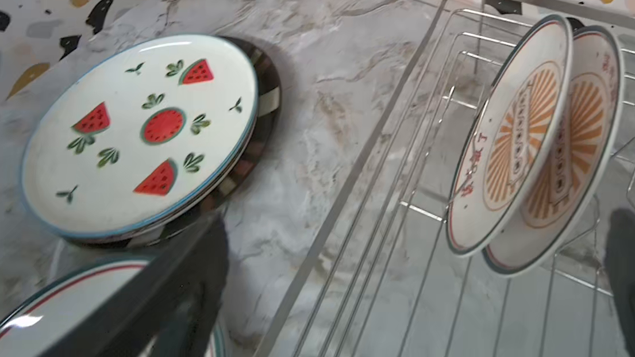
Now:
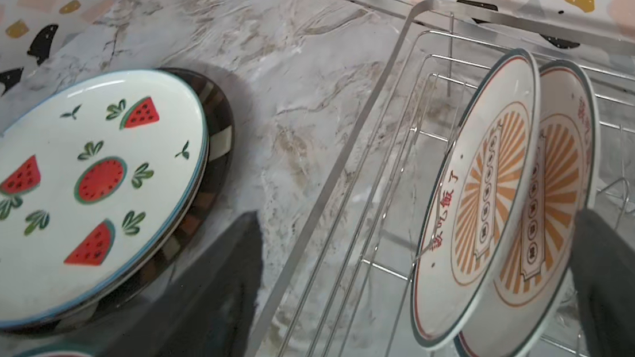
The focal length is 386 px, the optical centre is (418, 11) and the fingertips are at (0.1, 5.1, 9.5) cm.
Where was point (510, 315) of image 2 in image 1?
[535, 233]
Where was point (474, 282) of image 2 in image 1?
[506, 204]
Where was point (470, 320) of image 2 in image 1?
[500, 233]
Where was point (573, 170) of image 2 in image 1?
[597, 125]
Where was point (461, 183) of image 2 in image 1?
[491, 140]
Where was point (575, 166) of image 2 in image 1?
[600, 121]
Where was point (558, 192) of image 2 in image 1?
[583, 142]
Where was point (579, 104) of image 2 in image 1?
[608, 62]
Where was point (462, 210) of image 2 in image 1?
[494, 160]
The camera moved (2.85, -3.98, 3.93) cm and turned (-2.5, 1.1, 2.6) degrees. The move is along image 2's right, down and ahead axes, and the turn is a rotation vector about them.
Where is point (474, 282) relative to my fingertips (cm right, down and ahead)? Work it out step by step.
Match in image 1: (506, 204)
Lens distortion: small
With the camera's turn undone = (506, 204) rotated by (2.5, -1.1, -2.6) degrees = (505, 179)
Shift in y = 179 - 282 = -103 px
Pixels from centre = 179 - 11 = 168 px
Depth = (focal length * move down - pixels from centre * move ahead) / shift = (386 * (-3.98) - 168 * 3.93) / (-103) = (-1536.28 - 660.24) / (-103) = -2196.52 / (-103) = 21.3 cm
Right of the camera ~ 3.1 cm
Down from the camera ~ 13.9 cm
Offset = (right, down, depth) - fingertips = (3.1, 13.9, 21.3) - (0.1, 5.1, 9.5) = (3.0, 8.8, 11.8) cm
Between the fingers? no
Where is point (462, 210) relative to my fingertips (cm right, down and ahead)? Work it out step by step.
Match in image 1: (494, 160)
Lens distortion: small
With the camera's turn undone = (494, 160) rotated by (2.5, -1.1, -2.6) degrees = (491, 137)
Shift in y = 137 - 210 = -73 px
Pixels from centre = 137 - 11 = 126 px
Depth = (focal length * move down - pixels from centre * move ahead) / shift = (386 * (-3.98) - 126 * 3.93) / (-73) = (-1536.28 - 495.18) / (-73) = -2031.46 / (-73) = 27.8 cm
Right of the camera ~ 3.2 cm
Down from the camera ~ 13.4 cm
Offset = (right, down, depth) - fingertips = (3.2, 13.4, 27.8) - (0.1, 5.1, 9.5) = (3.1, 8.3, 18.3) cm
Between the fingers? no
